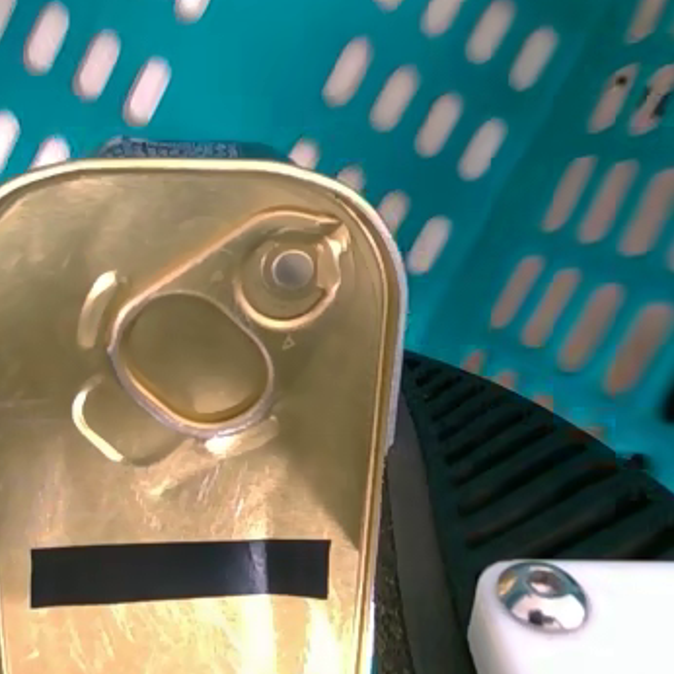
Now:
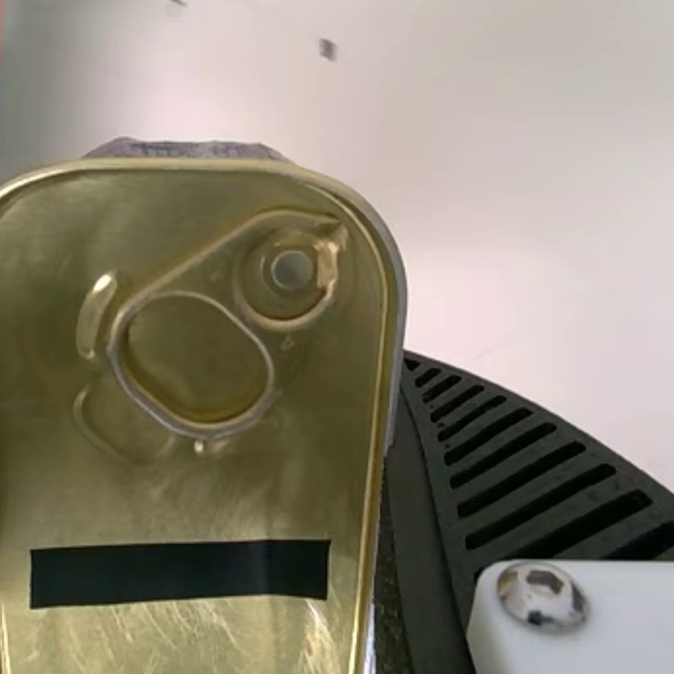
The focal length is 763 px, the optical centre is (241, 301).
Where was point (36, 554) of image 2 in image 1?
moved
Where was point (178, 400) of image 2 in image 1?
moved
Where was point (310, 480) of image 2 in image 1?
moved
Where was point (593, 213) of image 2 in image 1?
out of view
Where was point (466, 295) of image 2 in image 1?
out of view
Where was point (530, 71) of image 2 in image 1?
out of view
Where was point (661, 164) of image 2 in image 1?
out of view
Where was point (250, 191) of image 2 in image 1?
moved
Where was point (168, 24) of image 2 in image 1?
out of view
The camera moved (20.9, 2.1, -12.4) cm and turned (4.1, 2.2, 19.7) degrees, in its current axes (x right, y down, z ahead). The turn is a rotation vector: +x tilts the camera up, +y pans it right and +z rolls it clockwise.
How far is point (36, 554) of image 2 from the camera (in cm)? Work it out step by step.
Same point in image 1: it moved, so can't triangulate
Depth ≈ 10.2 cm
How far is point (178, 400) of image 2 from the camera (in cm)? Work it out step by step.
Same point in image 1: it moved, so can't triangulate
Depth ≈ 9.9 cm
